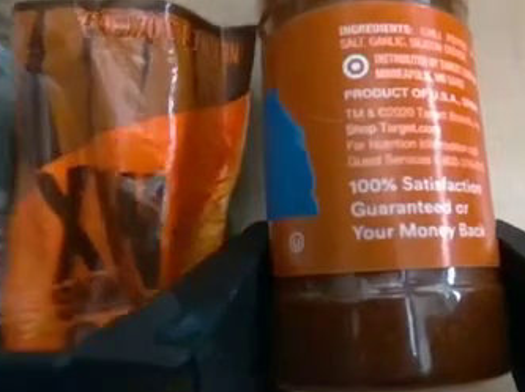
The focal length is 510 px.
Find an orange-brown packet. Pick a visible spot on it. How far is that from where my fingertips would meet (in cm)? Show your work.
Where the fingertips would meet: at (379, 245), depth: about 10.9 cm
Orange-brown packet: at (125, 173), depth: about 9.9 cm
Ahead = object depth - fingertip depth = 9.9 - 10.9 = -1.0 cm
Right of the fingertips: about -5.0 cm
Down from the fingertips: about -1.5 cm
Total distance = sqrt(ahead^2 + right^2 + down^2) = sqrt((-1.0)^2 + (-5.0)^2 + (-1.5)^2) = 5.3 cm
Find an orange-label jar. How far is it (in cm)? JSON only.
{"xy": [376, 125], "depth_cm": 8.5}
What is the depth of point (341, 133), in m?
0.085
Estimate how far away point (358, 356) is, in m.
0.077
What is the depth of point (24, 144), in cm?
10.3
